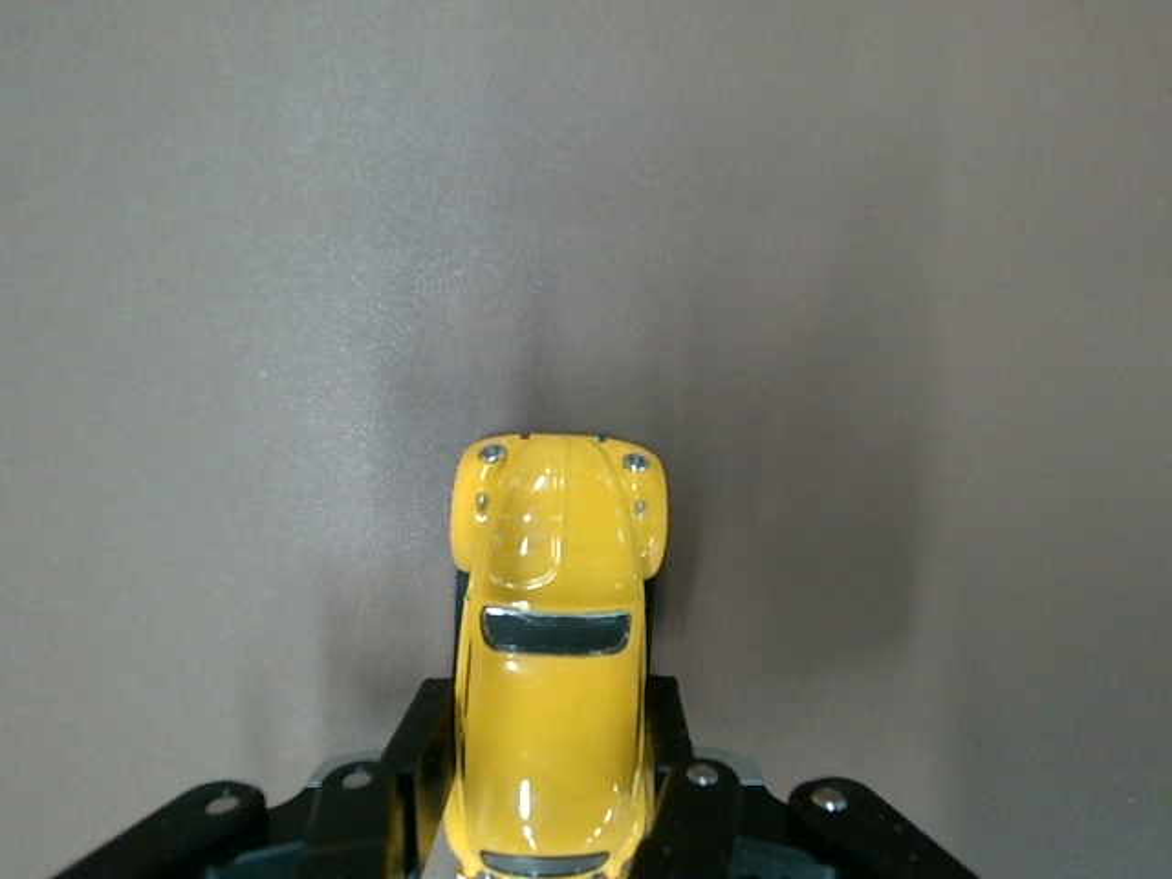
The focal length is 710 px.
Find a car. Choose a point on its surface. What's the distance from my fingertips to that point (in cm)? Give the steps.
Where the fingertips would meet: at (547, 715), depth ≈ 16.4 cm
Car: at (559, 513), depth ≈ 13.9 cm
Ahead = object depth - fingertip depth = 13.9 - 16.4 = -2.5 cm
Right of the fingertips ≈ 0.4 cm
Down from the fingertips ≈ -4.9 cm
Total distance = √(ahead² + right² + down²) = √((-2.5)² + 0.4² + (-4.9)²) = 5.5 cm
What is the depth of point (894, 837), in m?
0.098
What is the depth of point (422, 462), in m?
0.163
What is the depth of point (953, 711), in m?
0.178
